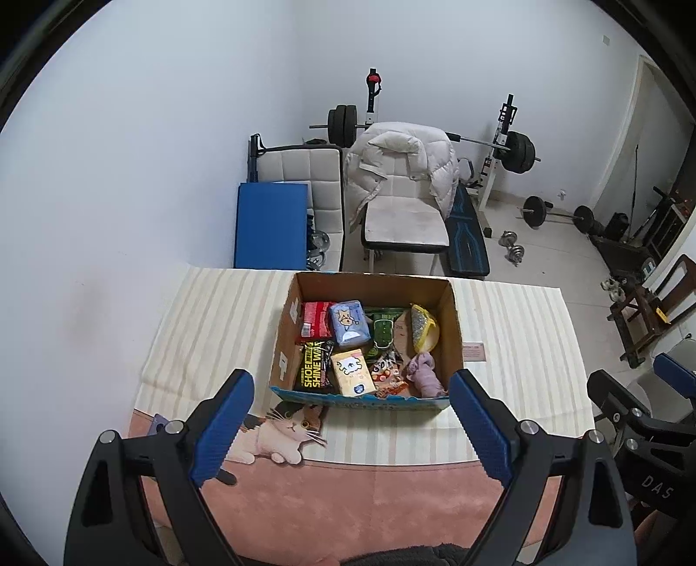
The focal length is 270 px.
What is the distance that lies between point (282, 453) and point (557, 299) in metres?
0.848

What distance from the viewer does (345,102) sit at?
5.367 ft

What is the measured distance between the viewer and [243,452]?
0.432 m

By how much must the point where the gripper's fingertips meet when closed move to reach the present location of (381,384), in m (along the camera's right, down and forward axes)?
(0.061, 0.134, 0.354)

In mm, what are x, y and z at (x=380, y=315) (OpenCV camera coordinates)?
(65, 41, 556)

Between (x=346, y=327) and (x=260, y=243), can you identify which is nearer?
(x=346, y=327)

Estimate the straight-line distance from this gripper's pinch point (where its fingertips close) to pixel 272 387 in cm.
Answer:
32.9

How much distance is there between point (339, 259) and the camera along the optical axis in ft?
3.724

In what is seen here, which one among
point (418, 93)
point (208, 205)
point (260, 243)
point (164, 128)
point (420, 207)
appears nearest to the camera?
point (164, 128)

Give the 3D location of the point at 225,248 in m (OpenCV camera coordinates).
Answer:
(-0.467, -0.177, 0.921)

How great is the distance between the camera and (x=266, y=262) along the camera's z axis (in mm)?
1015

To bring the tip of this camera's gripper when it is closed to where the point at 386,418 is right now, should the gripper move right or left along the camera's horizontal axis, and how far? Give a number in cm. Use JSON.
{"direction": "right", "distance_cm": 7.4}

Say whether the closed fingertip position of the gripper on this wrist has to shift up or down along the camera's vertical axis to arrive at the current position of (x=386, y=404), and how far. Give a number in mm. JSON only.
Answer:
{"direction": "down", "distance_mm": 155}

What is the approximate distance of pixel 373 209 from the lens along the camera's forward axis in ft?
4.407

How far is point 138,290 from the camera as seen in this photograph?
505 mm

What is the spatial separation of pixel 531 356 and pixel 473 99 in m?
1.960

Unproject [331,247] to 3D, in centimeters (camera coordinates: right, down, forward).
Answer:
(-7.7, -21.0, 117.6)

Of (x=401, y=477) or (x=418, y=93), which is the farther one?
(x=418, y=93)

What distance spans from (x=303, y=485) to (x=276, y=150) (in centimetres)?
115.3

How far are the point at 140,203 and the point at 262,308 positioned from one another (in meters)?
0.413

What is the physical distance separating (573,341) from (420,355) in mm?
505

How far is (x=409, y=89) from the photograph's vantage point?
59.47 inches

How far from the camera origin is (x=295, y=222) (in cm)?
102.8

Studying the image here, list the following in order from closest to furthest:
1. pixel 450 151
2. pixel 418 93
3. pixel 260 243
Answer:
pixel 260 243, pixel 450 151, pixel 418 93

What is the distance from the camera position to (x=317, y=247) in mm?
1165

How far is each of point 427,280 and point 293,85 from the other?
1.566m
